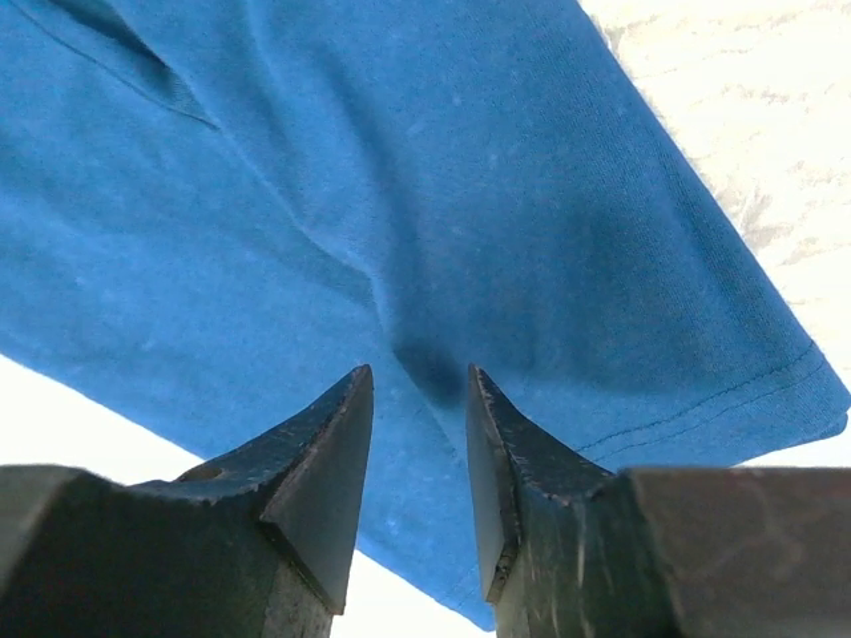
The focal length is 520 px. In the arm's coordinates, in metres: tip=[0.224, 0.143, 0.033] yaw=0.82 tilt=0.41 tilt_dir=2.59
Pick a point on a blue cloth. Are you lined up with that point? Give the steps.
Blue cloth: pixel (261, 198)
Where the gripper would land: (424, 351)
Error right in the picture: about -0.047 m
Error up in the picture: about 0.046 m
Picture right, in the arm's axes = (cos(yaw), sin(yaw)) = (cos(0.82), sin(0.82)) = (0.682, 0.731)
Picture up, in the arm's axes = (-sin(yaw), cos(yaw)) = (-0.731, 0.682)
Move = error right * picture right + error up * picture up = -0.047 * (0.682, 0.731) + 0.046 * (-0.731, 0.682) = (-0.066, -0.003) m
New position = tip + move = (0.224, 0.143) + (-0.066, -0.003) = (0.158, 0.140) m
Length of the move = sqrt((-0.066)^2 + (-0.003)^2) = 0.066 m
Lined up (within 0.02 m)? 0.066 >= 0.02, so no
